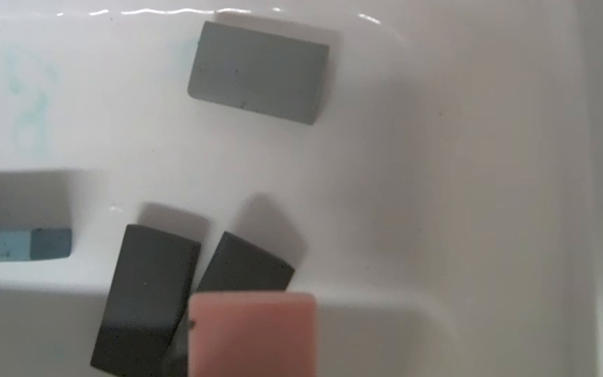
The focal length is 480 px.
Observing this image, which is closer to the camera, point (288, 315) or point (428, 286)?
point (288, 315)

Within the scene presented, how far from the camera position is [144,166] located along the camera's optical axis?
0.165 m

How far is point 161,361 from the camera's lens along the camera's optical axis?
152 mm

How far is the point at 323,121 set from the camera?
0.166 m

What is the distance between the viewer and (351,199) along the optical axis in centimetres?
16.6

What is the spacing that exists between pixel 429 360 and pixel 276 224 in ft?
0.210

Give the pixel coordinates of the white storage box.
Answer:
(552, 102)

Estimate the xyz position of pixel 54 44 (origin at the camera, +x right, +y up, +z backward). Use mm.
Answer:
(-93, 50, -166)

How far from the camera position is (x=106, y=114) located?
165mm

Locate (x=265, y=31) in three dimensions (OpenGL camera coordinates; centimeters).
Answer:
(-1.3, 5.2, -16.5)

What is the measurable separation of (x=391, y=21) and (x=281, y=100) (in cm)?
4.6

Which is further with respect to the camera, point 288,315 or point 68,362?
point 68,362

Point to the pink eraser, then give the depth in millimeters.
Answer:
(251, 356), 89 millimeters

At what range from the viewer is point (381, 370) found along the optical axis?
0.164 metres

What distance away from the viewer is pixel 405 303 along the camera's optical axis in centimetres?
16.5

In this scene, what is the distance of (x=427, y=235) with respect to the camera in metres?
0.166

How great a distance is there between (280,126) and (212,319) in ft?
0.293

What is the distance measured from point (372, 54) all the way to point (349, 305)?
80 mm
